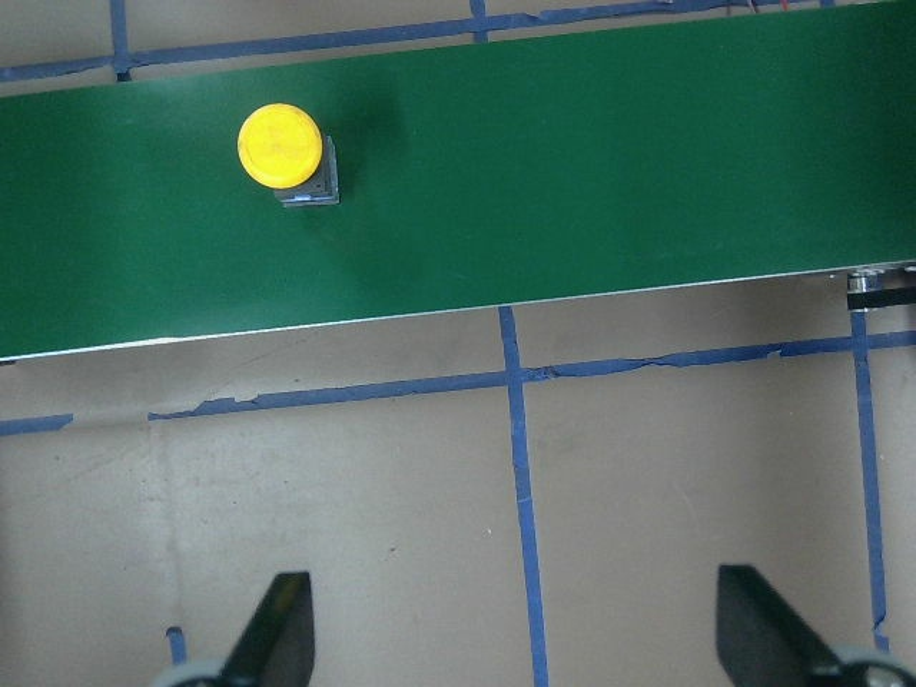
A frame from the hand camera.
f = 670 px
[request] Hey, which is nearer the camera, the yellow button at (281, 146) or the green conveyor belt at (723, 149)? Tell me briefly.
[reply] The nearer one is the yellow button.
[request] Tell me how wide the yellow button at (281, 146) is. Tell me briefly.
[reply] Probably around 3.9 cm.
